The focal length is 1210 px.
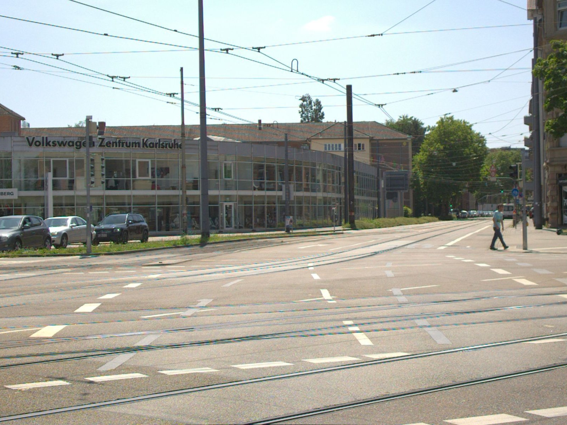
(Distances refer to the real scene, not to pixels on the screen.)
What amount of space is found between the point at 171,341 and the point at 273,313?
13.3ft

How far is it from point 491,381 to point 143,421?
10.4 ft

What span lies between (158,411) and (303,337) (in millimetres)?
5227

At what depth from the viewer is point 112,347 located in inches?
503

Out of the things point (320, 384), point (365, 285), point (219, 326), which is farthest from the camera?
point (365, 285)

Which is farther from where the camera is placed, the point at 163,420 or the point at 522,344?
the point at 522,344

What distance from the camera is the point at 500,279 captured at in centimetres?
2376

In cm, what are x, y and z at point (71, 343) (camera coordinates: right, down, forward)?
(-231, 142, 1318)

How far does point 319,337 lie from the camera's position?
44.6 feet

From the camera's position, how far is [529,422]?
8.25 meters

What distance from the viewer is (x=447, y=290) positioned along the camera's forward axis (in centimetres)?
2121

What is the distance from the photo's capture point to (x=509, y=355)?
38.0 feet

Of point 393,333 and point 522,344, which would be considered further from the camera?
point 393,333

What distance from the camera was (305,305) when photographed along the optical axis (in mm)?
18222

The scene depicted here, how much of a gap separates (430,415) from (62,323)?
327 inches

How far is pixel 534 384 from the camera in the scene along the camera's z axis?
9.77 m

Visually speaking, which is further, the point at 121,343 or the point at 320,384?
the point at 121,343

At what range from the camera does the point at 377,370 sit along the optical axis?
10.7 m

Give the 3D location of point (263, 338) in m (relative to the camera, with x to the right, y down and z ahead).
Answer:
(-0.22, 1.39, 13.48)

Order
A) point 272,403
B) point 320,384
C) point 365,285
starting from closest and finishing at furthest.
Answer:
point 272,403 → point 320,384 → point 365,285

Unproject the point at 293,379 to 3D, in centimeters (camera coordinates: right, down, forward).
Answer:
(8, 139, 1021)

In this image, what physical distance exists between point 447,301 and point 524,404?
382 inches

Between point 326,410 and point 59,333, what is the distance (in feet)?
20.7
